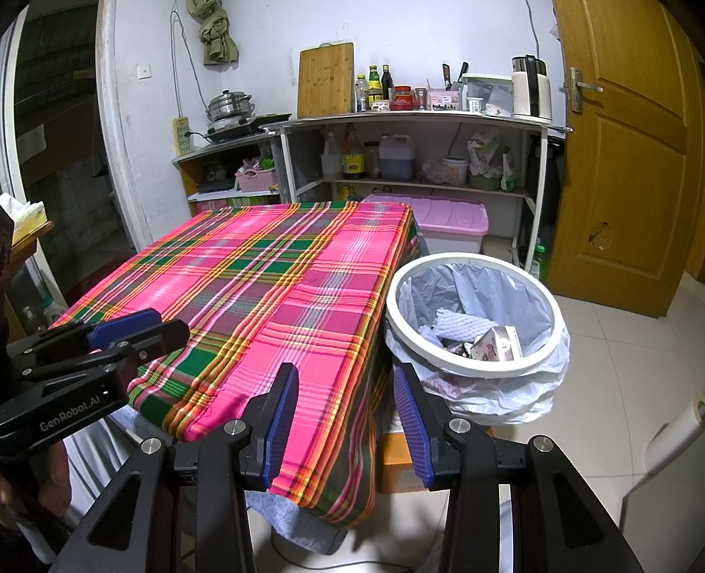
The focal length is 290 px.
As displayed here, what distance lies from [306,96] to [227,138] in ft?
1.540

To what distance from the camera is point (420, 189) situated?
133.1cm

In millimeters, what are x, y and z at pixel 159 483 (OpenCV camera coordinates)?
(-49, 50, 48)

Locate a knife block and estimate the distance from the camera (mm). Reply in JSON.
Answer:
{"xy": [447, 97], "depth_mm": 1043}

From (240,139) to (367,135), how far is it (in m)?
0.603

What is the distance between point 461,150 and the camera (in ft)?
4.031

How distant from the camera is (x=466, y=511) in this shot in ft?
0.152

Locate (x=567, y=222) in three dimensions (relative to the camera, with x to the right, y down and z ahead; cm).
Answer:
(85.7, -26.6, 90.0)

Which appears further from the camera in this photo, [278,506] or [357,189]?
[357,189]

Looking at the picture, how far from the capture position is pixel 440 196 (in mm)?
1310

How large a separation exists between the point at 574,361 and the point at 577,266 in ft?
1.411

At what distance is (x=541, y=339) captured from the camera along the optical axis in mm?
303

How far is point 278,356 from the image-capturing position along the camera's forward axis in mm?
259

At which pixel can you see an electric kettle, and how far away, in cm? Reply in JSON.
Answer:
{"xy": [532, 88], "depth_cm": 61.6}

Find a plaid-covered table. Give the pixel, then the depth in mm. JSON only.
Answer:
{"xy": [262, 285], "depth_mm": 372}

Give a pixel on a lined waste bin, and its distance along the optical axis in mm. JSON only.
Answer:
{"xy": [475, 313], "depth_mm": 460}

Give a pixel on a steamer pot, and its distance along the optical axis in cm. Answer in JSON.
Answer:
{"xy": [230, 105], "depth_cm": 133.6}

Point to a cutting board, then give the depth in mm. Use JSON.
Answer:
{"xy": [326, 81], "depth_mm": 1212}

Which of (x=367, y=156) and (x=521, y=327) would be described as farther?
(x=367, y=156)

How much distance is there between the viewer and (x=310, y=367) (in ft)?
0.801

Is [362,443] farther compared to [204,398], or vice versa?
[362,443]

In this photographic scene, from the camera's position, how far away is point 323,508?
0.177m

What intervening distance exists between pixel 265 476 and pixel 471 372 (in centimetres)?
24.7
